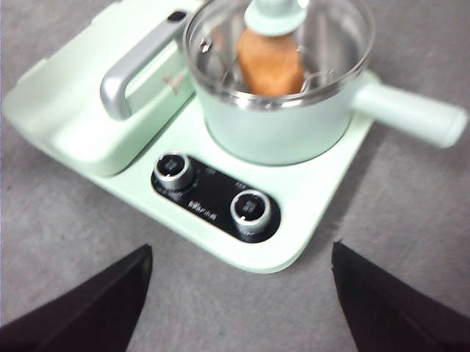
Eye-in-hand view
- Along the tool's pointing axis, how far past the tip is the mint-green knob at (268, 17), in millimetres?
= 180
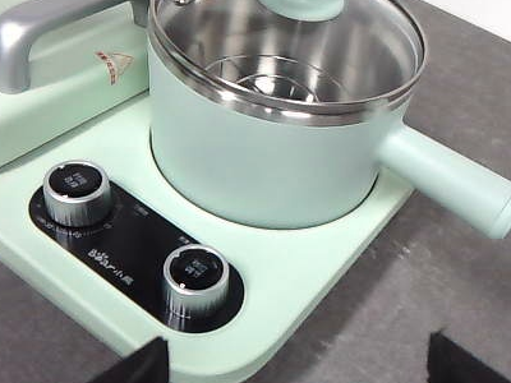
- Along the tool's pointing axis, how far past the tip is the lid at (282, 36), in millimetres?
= 228
